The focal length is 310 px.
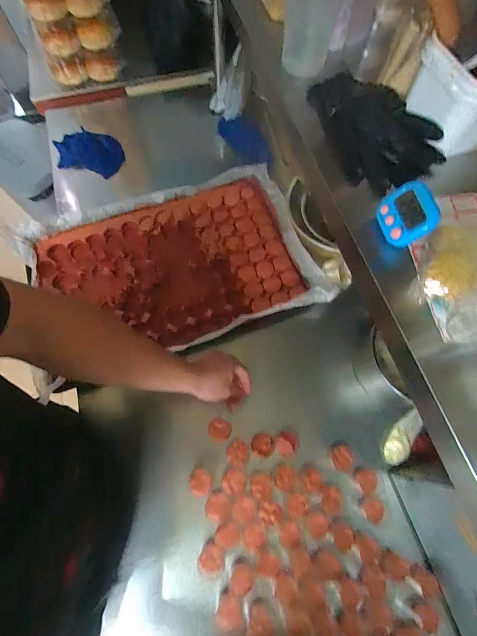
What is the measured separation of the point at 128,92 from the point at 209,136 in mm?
286

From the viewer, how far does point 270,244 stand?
0.743 metres

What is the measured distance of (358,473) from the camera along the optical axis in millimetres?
580

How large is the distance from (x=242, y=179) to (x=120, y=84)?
54.5 cm

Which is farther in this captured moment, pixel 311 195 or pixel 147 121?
pixel 147 121

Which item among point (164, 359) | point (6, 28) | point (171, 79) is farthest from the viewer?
point (6, 28)

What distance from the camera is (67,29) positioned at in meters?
0.824

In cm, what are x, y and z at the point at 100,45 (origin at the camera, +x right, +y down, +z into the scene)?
(-38.5, -76.1, 87.0)

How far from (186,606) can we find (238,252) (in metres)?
0.682

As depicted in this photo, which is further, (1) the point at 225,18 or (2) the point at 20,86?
(2) the point at 20,86

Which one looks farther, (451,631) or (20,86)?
(20,86)

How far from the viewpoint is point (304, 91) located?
51.9 centimetres

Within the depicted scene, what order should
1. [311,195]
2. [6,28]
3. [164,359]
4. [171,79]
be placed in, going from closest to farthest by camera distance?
[164,359] → [311,195] → [171,79] → [6,28]

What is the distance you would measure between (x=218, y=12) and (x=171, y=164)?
0.558 m

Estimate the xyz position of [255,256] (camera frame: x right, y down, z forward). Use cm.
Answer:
(4.1, -14.5, 73.7)

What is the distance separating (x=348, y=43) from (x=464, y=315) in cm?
50.5

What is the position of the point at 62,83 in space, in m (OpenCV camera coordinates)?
(-0.527, -0.703, 0.935)

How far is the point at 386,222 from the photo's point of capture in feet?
1.305

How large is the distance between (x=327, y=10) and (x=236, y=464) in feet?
2.443

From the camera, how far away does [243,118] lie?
0.865 m

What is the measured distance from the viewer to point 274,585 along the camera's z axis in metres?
0.501

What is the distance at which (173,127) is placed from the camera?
1075mm

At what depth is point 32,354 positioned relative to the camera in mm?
372
